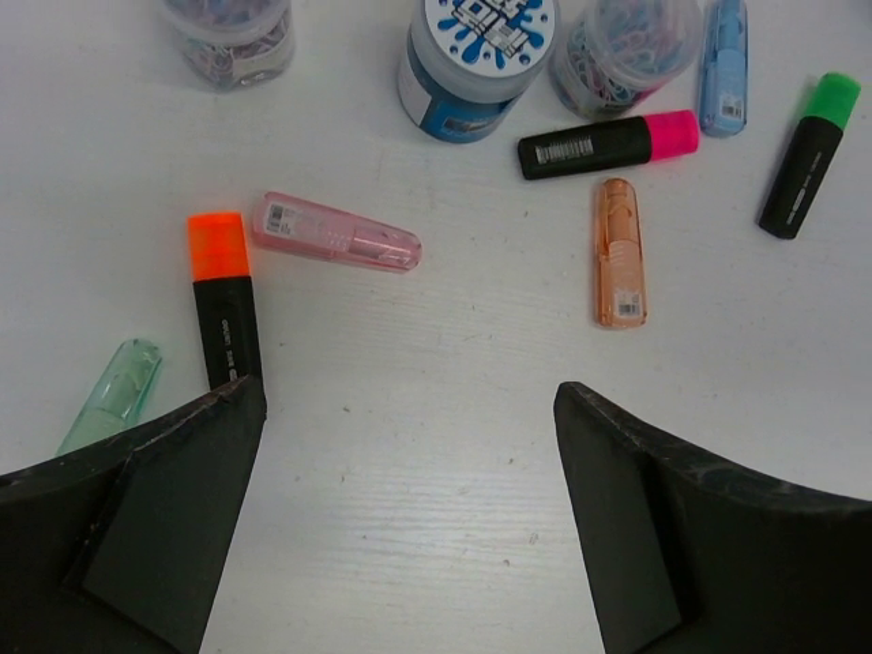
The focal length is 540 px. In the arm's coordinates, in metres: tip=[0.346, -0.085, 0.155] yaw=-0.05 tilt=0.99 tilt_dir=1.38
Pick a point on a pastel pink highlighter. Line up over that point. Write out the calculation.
Pastel pink highlighter: pixel (335, 232)
Spot straight below the gripper: (362, 386)
Error right in the image ≈ -0.016 m
Error up in the image ≈ 0.077 m
Image right, in the arm's axes = (cos(yaw), sin(yaw)) = (cos(-0.05), sin(-0.05)) = (0.999, -0.050)
Image up, in the arm's axes = (-sin(yaw), cos(yaw)) = (0.050, 0.999)
Move = error right × image right + error up × image up = -0.016 × (0.999, -0.050) + 0.077 × (0.050, 0.999) = (-0.012, 0.078) m
Goal = tip + move = (0.346, -0.085) + (-0.012, 0.078) = (0.334, -0.007) m
Length of the move = √((-0.012)² + 0.078²) = 0.079 m
Lined up before moving (within 0.02 m)? 0.079 ≥ 0.02, so no
